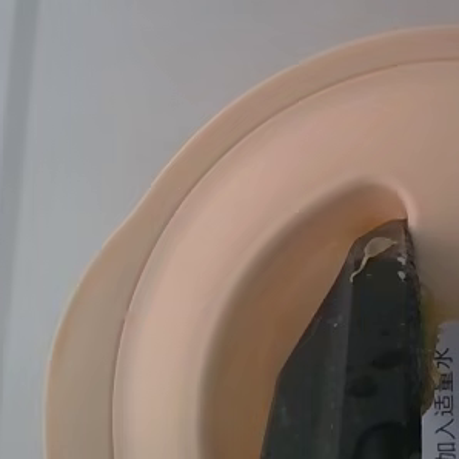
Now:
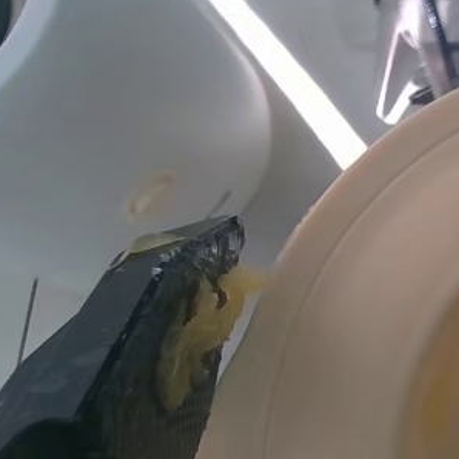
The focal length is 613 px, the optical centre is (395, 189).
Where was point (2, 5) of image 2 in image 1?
out of view
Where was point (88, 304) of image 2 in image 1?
on the gripper
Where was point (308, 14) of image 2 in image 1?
out of view
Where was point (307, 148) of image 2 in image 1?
out of view
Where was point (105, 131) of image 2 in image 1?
out of view
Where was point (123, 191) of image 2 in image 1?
out of view
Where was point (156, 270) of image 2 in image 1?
on the gripper
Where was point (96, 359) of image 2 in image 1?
on the gripper
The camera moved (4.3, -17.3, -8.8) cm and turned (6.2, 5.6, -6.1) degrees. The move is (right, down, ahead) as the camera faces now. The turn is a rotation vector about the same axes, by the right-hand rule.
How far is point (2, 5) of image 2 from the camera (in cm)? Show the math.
Same point in image 1: out of view, so can't triangulate
Depth ~ 17.9 cm
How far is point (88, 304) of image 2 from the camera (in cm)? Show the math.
Same point in image 1: it moves with the camera, so can't triangulate
Depth ~ 6.8 cm
